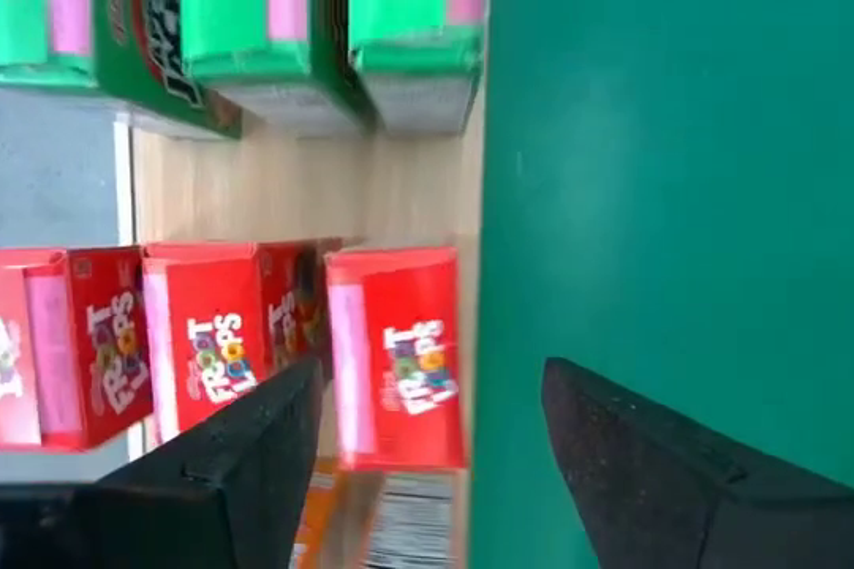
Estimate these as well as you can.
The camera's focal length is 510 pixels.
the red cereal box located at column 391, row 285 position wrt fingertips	0 inches left, 0 inches up, 2 inches forward.
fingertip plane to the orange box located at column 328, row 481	5 inches.
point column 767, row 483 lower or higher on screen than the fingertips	Lower.
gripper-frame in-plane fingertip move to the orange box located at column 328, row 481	2 inches left, 5 inches down.
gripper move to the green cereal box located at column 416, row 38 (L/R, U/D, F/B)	0 inches left, 3 inches up, 2 inches forward.
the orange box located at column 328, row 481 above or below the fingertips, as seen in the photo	Below.
